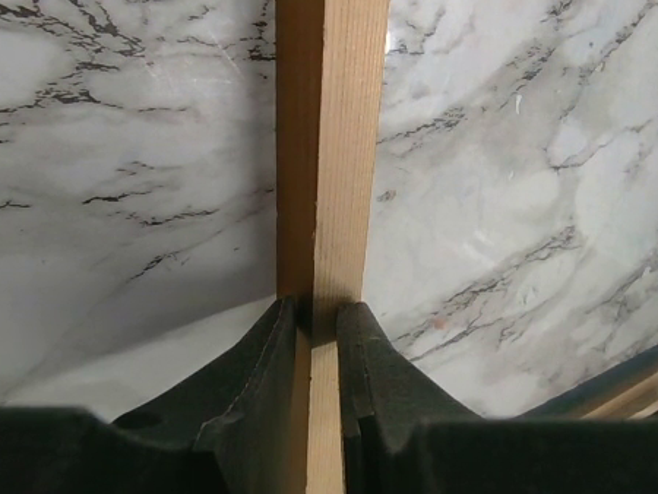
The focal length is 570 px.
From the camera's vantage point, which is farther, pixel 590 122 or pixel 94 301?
pixel 590 122

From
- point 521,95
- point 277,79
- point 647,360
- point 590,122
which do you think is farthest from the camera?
point 647,360

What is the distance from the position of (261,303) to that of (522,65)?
0.10 m

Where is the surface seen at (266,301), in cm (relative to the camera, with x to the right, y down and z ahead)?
(-1.7, 1.5, 16.1)

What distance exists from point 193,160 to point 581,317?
21.8 cm

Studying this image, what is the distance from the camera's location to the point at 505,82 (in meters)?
0.17

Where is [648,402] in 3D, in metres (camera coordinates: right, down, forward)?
(0.198, 0.097, 0.348)

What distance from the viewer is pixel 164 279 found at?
0.459 feet

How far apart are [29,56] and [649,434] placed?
108 millimetres

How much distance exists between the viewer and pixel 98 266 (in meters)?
0.13

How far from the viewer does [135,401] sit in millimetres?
155

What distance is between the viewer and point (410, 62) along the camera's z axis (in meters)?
0.14

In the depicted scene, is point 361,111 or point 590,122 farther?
point 590,122

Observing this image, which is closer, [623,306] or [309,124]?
[309,124]

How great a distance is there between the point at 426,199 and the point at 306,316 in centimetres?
5.4

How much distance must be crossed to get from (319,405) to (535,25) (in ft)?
0.41

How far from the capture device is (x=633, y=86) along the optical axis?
0.20 m

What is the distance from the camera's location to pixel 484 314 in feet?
0.74

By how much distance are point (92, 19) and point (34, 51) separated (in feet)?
0.04

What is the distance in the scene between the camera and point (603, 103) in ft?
0.64

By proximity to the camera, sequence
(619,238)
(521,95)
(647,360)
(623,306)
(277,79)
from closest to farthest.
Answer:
1. (277,79)
2. (521,95)
3. (619,238)
4. (623,306)
5. (647,360)

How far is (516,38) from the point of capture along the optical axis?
0.518 ft

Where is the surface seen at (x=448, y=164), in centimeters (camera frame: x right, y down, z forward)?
(3.6, -2.5, 17.0)
